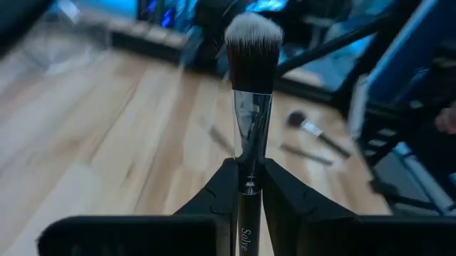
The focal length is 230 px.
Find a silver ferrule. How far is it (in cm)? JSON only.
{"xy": [252, 103], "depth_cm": 8.6}
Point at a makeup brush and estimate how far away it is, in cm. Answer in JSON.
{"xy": [298, 121], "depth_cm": 49.9}
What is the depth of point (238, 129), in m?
0.092
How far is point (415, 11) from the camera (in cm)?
44.9
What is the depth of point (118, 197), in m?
0.281
